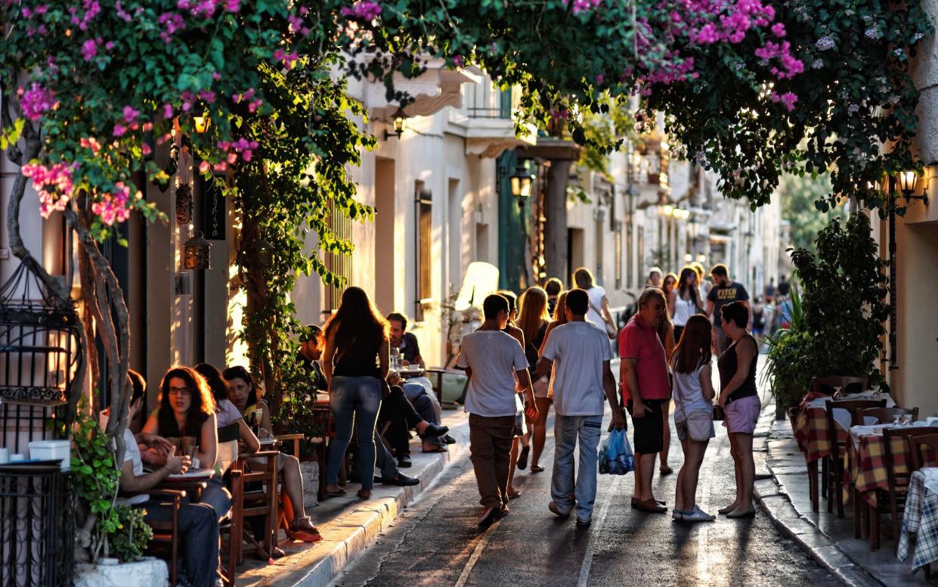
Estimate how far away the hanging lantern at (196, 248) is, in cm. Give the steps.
Edge pixels: (199, 231), (199, 270)
Real size ≈ 32.0 cm
Apparent size = 270 - 231 = 39 px
Focal length ≈ 1460 px
Distance from the camera = focal length · real size / apparent size = 1460 · 32.0 / 39 = 1197.9 cm
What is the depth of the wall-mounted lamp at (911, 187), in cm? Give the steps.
Edge pixels: (900, 172), (928, 204)
Real size ≈ 35.3 cm
Apparent size = √((928 - 900)² + (204 - 172)²) = 43 px
Distance from the camera = focal length · real size / apparent size = 1460 · 35.3 / 43 = 1198.6 cm
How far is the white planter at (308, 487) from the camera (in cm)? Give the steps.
Edge pixels: (309, 461), (312, 507)
Real size ≈ 37.0 cm
Apparent size = √((312 - 309)² + (507 - 461)²) = 46 px
Distance from the camera = focal length · real size / apparent size = 1460 · 37.0 / 46 = 1174.3 cm
